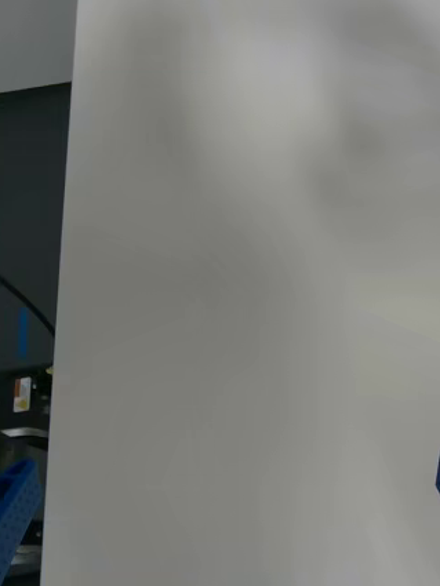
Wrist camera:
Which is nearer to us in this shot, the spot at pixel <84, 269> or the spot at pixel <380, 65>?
The spot at pixel <84, 269> is closer to the camera.
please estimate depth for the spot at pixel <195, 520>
The depth is 35.1 centimetres.
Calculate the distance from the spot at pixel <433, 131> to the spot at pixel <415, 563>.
About 43.3 centimetres.
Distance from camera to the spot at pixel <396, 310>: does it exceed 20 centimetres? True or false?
true
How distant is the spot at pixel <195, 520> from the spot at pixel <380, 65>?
It comes to 55.0 centimetres.
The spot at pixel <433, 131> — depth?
The camera is 57.3 centimetres from the spot at pixel <433, 131>.
